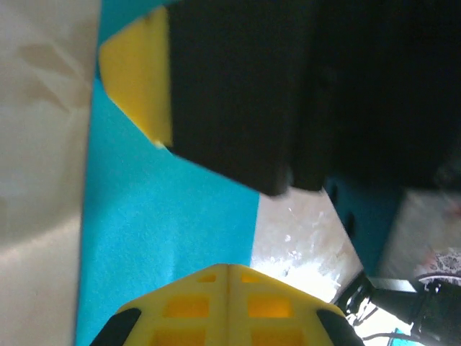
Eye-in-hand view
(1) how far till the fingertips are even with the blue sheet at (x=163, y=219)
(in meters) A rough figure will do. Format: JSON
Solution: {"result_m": 0.04}
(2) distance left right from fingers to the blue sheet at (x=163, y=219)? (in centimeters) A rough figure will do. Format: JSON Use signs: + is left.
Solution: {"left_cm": 3}
